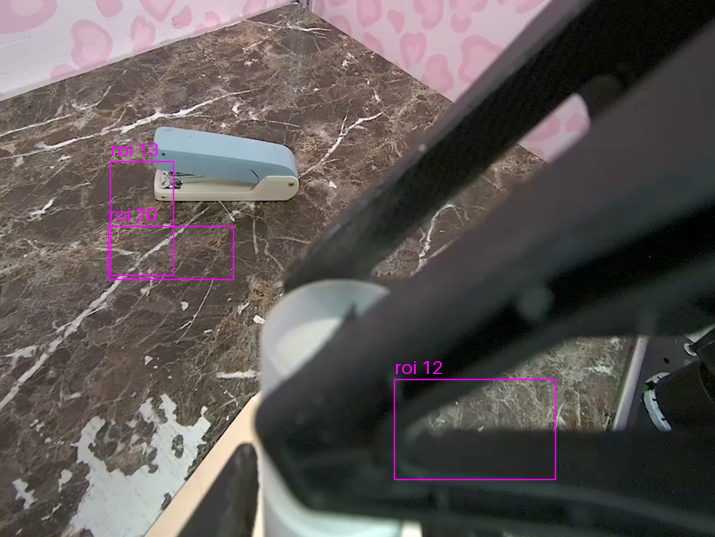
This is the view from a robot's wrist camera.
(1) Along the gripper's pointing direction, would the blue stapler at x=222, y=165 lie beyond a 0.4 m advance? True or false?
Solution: False
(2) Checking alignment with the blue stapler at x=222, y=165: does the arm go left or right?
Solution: Left
